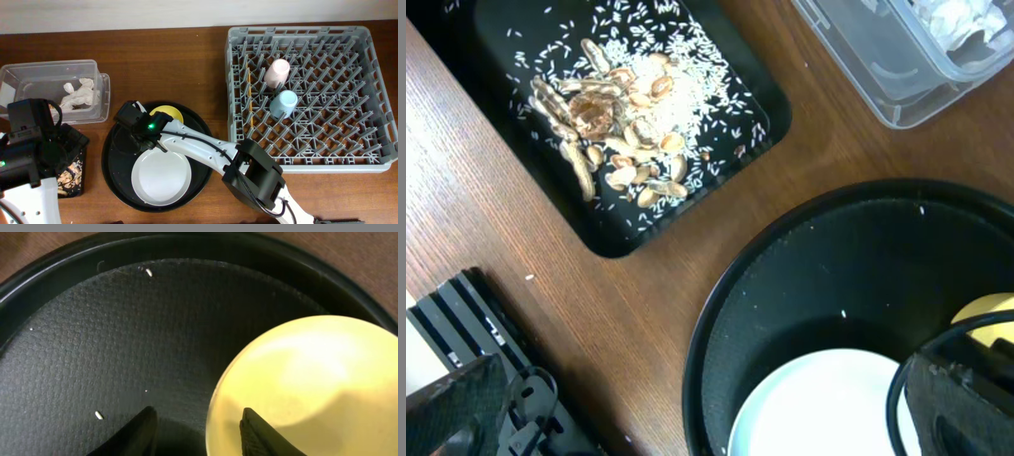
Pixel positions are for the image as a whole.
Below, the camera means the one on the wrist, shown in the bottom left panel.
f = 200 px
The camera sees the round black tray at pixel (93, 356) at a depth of 6in.
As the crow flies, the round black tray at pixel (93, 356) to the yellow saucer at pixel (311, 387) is 6in.
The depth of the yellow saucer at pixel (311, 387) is 5in.
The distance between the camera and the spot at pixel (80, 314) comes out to 6in.
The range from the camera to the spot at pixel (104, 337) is 6in.
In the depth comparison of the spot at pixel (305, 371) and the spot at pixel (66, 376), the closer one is the spot at pixel (305, 371).
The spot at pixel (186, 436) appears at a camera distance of 6in.
